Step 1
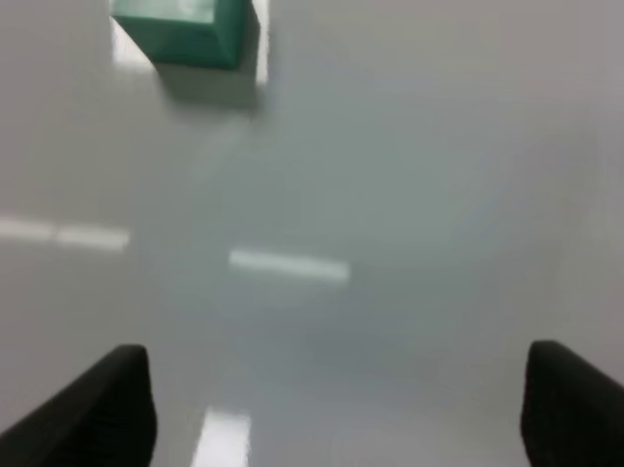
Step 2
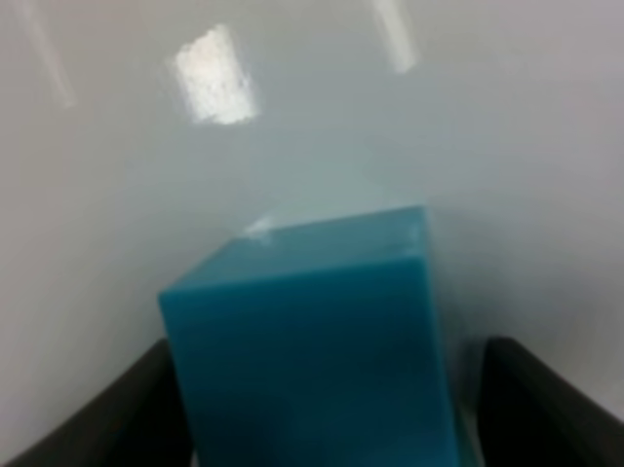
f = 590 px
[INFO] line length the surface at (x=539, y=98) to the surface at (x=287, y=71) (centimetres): 5.3
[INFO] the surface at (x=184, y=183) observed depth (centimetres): 13.5
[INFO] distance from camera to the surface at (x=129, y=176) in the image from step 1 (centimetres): 30.1
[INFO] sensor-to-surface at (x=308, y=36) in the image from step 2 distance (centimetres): 12.6
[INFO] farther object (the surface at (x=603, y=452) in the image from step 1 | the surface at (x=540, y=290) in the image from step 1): surface at (x=540, y=290) in the image from step 1
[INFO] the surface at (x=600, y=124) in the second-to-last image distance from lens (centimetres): 30.9
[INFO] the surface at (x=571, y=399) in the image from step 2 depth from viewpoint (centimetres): 9.3
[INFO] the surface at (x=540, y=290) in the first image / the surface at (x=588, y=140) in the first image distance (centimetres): 8.1
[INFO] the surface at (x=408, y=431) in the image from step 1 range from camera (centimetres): 31.6
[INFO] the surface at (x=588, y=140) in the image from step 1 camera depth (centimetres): 30.9
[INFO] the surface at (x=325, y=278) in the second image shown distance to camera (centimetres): 9.4
